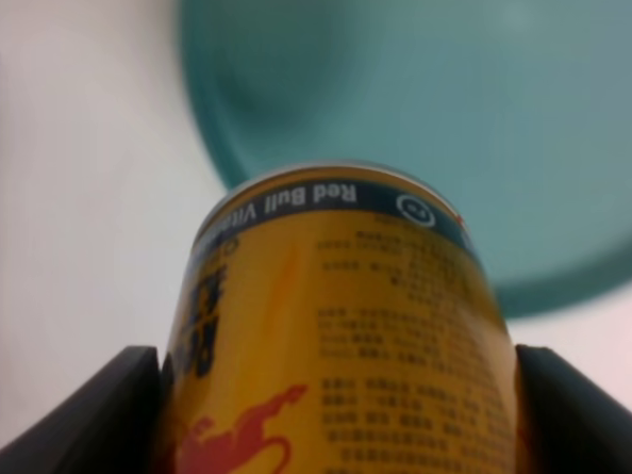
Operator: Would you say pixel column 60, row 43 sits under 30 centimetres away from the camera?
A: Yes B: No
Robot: A
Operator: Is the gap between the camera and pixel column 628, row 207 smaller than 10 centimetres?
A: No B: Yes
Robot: A
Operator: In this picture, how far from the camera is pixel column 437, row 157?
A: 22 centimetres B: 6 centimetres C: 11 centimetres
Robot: A
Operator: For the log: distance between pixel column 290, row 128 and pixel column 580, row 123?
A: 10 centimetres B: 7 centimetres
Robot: A
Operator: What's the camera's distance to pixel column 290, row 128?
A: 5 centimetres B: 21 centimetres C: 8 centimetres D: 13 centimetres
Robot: B
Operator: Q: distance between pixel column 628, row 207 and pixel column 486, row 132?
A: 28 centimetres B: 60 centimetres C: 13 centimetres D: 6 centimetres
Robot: D
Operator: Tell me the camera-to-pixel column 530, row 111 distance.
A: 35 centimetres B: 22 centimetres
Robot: B
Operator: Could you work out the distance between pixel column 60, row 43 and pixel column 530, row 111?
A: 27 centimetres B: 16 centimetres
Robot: B
